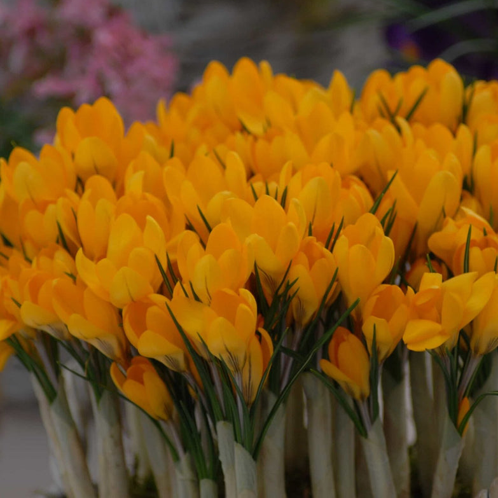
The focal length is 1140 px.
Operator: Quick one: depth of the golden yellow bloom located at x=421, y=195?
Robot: Roughly 416 millimetres from the viewpoint.
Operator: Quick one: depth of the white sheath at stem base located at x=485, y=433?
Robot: Roughly 430 millimetres from the viewpoint.
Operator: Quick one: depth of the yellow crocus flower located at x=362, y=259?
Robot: Roughly 376 millimetres from the viewpoint.
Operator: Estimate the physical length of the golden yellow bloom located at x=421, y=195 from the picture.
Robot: Best guess, 40 millimetres.
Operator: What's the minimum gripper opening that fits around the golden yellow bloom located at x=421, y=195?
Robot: My estimate is 26 millimetres.
